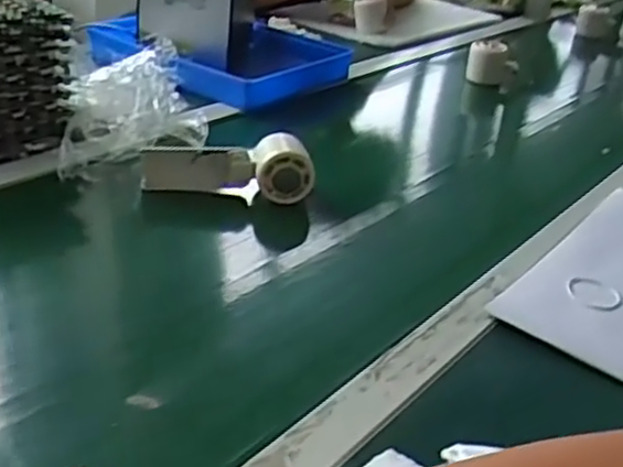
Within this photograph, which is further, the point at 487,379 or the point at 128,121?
the point at 128,121

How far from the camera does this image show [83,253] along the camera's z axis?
0.877m

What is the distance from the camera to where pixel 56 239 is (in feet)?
2.883

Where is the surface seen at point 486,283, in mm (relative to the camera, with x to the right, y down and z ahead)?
(153, 44, 653)

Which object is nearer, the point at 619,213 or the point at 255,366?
the point at 255,366

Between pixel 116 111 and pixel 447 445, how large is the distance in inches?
22.01

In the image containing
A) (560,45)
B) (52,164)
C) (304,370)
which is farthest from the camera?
(560,45)

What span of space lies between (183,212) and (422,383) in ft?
1.145

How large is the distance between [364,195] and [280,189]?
2.844 ft

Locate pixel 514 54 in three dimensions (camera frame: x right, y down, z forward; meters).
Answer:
(0.432, -0.382, 1.590)

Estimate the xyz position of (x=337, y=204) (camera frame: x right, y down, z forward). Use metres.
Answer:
(0.057, -0.063, 1.622)

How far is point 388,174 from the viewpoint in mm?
1564

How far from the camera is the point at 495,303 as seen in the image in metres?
0.616

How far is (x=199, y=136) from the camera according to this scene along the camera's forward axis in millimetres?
870

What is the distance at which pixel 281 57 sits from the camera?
1189 mm

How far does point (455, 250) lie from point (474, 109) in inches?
19.60

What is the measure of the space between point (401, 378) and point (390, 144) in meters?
1.059

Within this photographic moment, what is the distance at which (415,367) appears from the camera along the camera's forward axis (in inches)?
21.35

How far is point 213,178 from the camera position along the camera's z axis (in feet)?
2.483

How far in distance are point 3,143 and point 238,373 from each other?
1.420ft

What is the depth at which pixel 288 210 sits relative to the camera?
759 millimetres

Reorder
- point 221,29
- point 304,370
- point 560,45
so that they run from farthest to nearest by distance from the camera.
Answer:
point 560,45, point 221,29, point 304,370

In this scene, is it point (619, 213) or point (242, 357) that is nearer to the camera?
point (242, 357)
